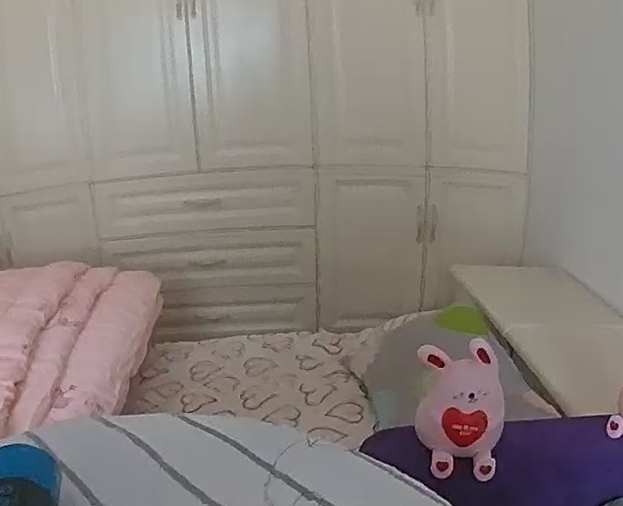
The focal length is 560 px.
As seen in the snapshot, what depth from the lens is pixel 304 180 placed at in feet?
6.427

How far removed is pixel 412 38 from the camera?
6.048ft

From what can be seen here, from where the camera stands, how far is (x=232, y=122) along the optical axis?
1884 millimetres

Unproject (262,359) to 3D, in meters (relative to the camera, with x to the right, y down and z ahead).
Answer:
(-0.133, 0.289, 1.512)

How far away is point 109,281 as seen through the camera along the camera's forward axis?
1.508 metres

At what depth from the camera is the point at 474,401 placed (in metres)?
0.628

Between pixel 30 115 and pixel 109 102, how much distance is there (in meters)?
0.293

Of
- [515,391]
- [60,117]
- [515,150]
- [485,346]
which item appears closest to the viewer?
[485,346]

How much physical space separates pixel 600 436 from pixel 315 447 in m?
0.466

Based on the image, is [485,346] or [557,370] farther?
[557,370]

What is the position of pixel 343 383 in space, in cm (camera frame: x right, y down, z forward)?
(7.9, 31.9, 136.8)

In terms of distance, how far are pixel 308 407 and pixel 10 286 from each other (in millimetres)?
850

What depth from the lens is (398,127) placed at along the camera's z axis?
1.930 meters

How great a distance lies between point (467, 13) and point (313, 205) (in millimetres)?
904

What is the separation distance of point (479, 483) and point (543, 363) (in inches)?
22.61

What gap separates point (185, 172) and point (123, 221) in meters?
0.285

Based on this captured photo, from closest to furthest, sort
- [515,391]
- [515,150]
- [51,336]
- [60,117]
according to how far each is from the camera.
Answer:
[515,391] < [51,336] < [60,117] < [515,150]

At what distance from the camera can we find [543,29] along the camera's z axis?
1726 millimetres

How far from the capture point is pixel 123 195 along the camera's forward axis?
6.283 ft

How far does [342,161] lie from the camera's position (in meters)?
1.948

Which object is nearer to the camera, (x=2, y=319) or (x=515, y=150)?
(x=2, y=319)

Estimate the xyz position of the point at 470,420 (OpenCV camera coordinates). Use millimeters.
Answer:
(191, 187, 624)

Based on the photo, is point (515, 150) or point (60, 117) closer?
point (60, 117)
